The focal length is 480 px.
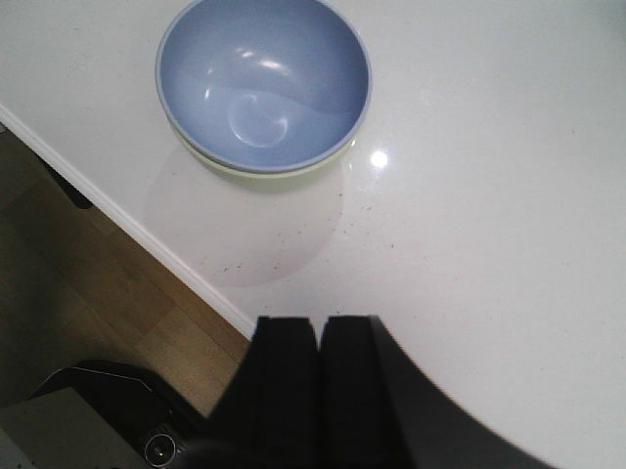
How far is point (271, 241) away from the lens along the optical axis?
33.2 centimetres

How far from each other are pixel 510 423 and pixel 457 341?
5.4cm

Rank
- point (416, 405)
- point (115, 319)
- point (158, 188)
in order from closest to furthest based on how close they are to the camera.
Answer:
point (416, 405) → point (158, 188) → point (115, 319)

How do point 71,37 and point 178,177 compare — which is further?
point 71,37

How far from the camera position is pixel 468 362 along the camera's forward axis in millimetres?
304

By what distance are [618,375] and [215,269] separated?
0.265m

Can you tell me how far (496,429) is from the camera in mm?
289

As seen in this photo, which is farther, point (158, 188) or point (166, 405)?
point (166, 405)

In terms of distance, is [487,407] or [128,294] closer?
[487,407]

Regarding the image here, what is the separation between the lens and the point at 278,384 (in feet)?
0.287

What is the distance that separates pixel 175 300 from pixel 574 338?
1041 millimetres

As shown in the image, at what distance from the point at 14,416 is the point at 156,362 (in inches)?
17.49

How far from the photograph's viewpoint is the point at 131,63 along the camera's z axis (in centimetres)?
39.1

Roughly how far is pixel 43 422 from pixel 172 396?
0.364 meters

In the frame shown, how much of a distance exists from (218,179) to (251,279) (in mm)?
81

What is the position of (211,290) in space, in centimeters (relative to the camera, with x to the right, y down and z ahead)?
(-6.4, 4.4, 31.6)

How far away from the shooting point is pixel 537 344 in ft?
1.018

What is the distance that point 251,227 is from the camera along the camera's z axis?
33.5 cm

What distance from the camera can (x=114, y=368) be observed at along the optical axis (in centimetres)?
110.4

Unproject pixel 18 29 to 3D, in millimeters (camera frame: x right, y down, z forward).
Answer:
(-241, -160, 400)

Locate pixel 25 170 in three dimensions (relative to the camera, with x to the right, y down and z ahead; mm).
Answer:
(-788, -146, 1348)

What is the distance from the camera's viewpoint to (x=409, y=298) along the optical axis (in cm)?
31.9

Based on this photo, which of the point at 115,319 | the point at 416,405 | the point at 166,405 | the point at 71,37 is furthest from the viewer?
the point at 115,319
